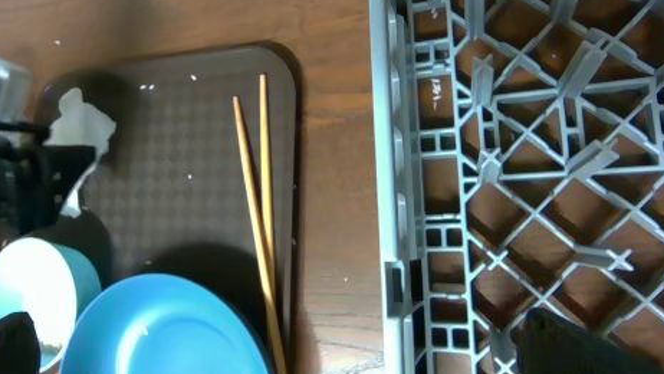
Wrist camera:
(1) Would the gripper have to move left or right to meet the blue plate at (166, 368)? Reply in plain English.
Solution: Left, that's it.
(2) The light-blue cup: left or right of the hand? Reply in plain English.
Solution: It's left for the light-blue cup.
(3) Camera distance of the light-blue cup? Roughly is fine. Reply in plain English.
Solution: Roughly 46 cm from the viewpoint.
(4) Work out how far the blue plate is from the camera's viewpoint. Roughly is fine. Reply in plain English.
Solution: About 41 cm.
